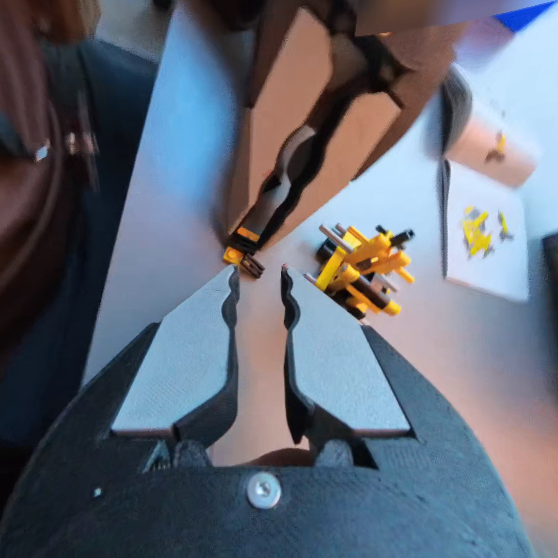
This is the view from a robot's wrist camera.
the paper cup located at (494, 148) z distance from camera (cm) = 28.3
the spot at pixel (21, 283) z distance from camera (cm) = 20.4
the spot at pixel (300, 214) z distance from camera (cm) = 16.5
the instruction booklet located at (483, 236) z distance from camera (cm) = 27.3
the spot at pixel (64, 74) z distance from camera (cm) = 30.1
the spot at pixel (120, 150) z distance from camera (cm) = 30.9
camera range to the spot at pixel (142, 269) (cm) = 15.1
